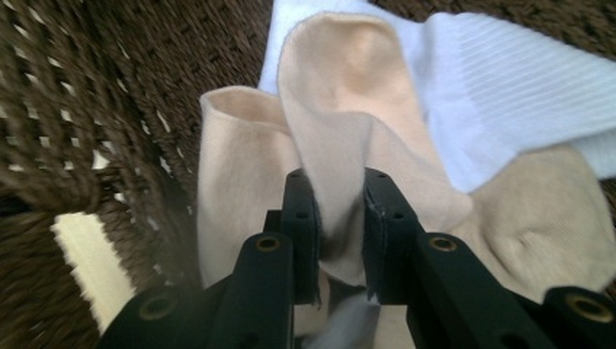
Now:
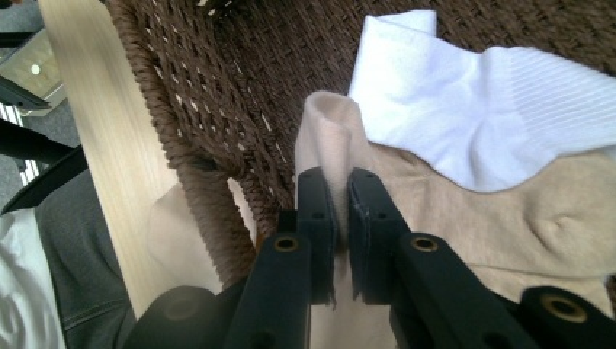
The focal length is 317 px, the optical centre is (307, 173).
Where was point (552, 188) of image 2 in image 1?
[514, 195]
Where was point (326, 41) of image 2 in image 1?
[232, 11]
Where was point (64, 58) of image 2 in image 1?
out of view
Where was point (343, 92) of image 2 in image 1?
[256, 78]
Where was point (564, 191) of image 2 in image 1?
[528, 198]
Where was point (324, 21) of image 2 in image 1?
out of view
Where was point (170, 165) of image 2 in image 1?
out of view
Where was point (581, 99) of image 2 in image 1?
[544, 79]
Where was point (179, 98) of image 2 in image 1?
out of view
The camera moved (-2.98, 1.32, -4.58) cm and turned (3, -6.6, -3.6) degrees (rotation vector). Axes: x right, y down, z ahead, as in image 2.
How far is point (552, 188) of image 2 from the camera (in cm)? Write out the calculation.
In image 1: (514, 195)
Lens distortion: small
Corrected for the turn = (514, 195) rotated by (-3, 6.6, 3.6) degrees = (570, 230)
Disparity in y = 230 - 188 = 42 px
Pixels from centre = 230 - 173 = 57 px
Depth = (focal length * move down - pixels from centre * move ahead) / disparity = (317 * 1.32 - 57 * (-4.58)) / 42 = (418.44 - (-261.06)) / 42 = 679.5 / 42 = 16.2 cm
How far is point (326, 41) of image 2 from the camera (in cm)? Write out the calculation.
In image 1: (232, 11)
Lens distortion: small
Corrected for the turn = (232, 11) rotated by (-3, 6.6, 3.6) degrees = (280, 31)
Disparity in x = 280 - 326 = -46 px
Pixels from centre = 280 - 307 = -27 px
Depth = (focal length * move right - pixels from centre * move ahead) / disparity = (317 * (-2.98) - (-27) * (-4.58)) / (-46) = (-944.66 - 123.66) / (-46) = -1068.32 / (-46) = 23.2 cm
